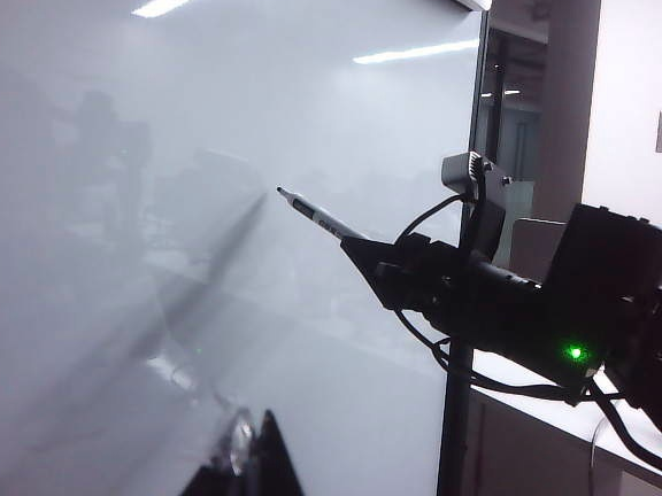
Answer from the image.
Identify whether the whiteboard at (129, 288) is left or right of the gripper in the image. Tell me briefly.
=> Left, as far as I can tell.
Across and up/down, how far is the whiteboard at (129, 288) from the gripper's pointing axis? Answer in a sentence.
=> Move 0.135 meters left and 0.173 meters down.
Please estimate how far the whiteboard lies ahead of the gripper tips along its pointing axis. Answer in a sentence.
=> It's 0.278 meters.
